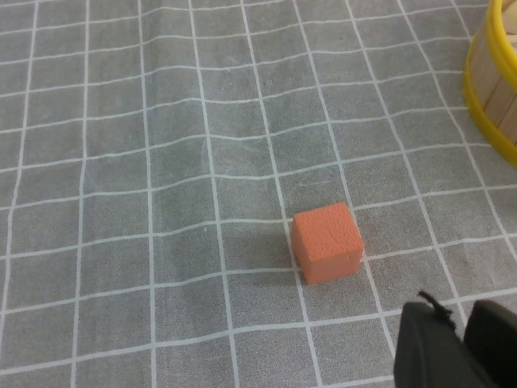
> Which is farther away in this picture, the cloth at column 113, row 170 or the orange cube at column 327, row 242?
The cloth.
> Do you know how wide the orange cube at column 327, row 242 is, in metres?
0.044 m.
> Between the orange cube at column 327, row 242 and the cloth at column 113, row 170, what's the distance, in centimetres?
17.5 cm.
